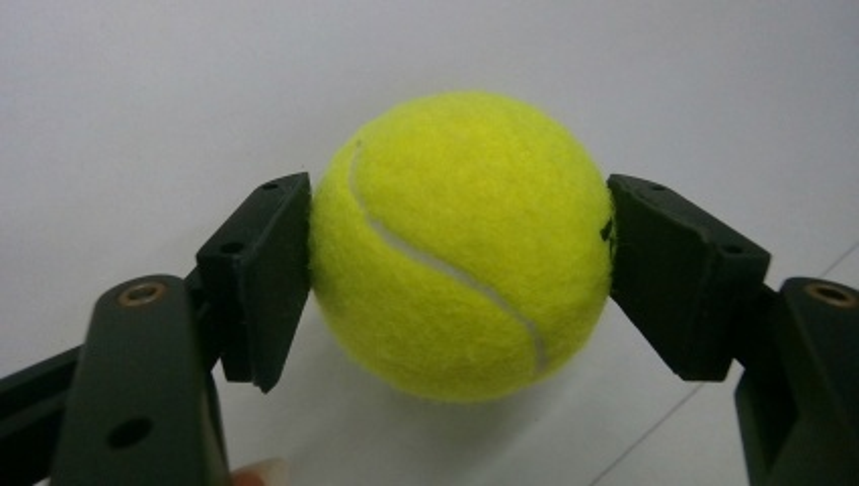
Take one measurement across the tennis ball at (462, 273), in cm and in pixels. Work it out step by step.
True size ≈ 5.4 cm
Edges: (462, 92), (462, 401)
Size in the image = 401 − 92 = 309 px
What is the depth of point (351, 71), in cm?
17.3
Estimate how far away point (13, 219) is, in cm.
13.4
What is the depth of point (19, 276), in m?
0.126
